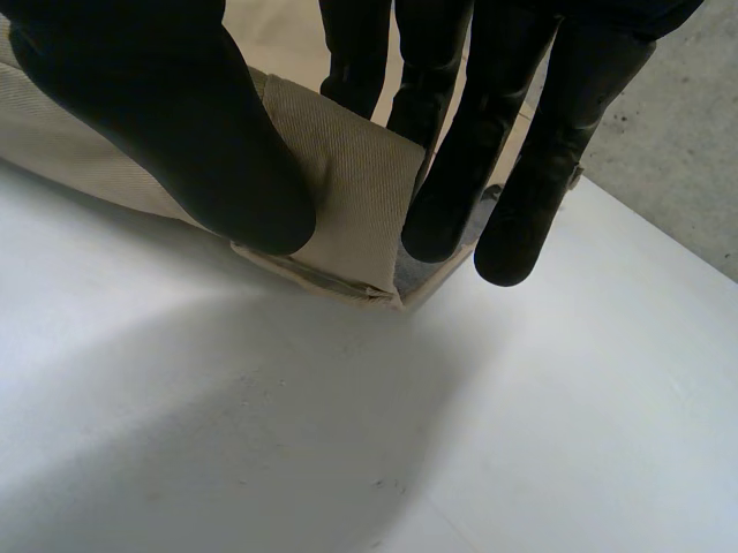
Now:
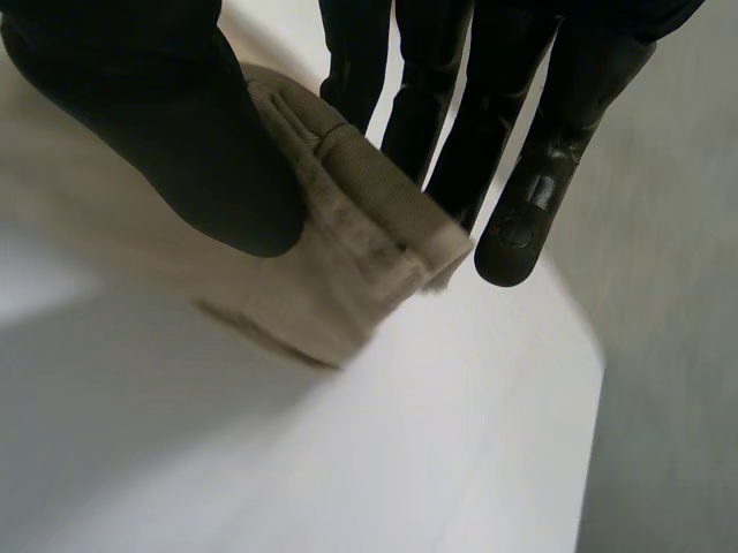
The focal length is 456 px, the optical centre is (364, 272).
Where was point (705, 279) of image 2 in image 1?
out of view
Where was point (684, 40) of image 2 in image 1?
out of view
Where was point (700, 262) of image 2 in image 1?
out of view
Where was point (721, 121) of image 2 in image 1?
out of view
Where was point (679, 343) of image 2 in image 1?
out of view
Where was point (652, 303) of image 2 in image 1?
out of view
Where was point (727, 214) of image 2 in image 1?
out of view
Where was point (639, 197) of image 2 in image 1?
out of view
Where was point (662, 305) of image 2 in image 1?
out of view
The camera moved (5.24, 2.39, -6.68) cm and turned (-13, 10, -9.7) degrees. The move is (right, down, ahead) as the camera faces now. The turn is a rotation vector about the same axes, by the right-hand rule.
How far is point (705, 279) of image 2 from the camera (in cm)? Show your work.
In image 1: out of view, so can't triangulate
Estimated depth ≈ 57.5 cm
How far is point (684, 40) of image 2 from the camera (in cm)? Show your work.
In image 1: out of view, so can't triangulate
Estimated depth ≈ 51.0 cm
